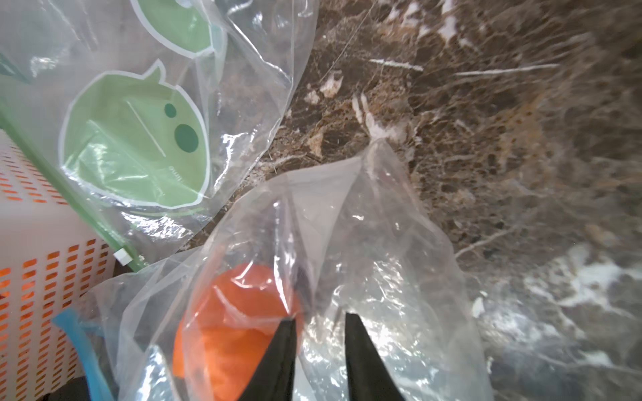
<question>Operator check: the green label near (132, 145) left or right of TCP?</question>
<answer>Left</answer>
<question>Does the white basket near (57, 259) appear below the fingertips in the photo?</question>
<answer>No</answer>
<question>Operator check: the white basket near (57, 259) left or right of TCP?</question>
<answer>Left</answer>
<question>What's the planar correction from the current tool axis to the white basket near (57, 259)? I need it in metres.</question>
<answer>0.227 metres to the left and 0.041 metres down</answer>
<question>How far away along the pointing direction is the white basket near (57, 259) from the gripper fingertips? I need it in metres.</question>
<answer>About 0.086 metres</answer>
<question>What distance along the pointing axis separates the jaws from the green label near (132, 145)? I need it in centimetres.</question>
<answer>About 9.1 centimetres</answer>
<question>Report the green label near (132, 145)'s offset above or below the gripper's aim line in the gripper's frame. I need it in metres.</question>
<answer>0.049 metres up</answer>
